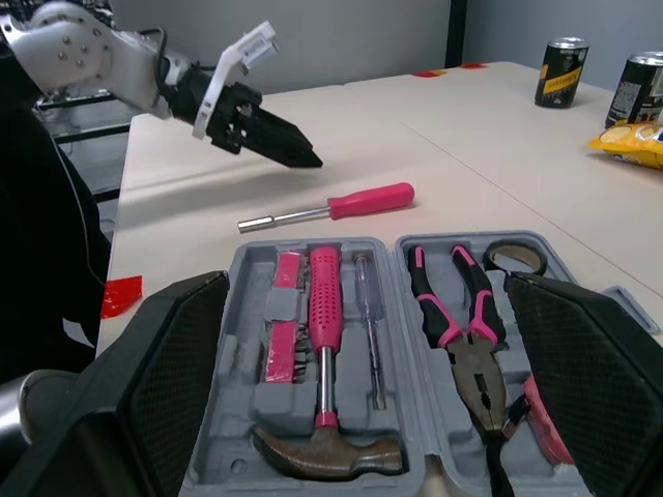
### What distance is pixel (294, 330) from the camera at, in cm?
About 25.7 cm from the camera.

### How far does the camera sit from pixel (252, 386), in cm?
23.5 cm, roughly.

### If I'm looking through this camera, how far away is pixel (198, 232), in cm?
Roughly 38.8 cm from the viewpoint.

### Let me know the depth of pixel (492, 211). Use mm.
375 mm or so.

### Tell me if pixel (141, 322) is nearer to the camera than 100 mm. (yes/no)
yes

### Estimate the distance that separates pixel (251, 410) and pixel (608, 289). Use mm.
Close to 243 mm.

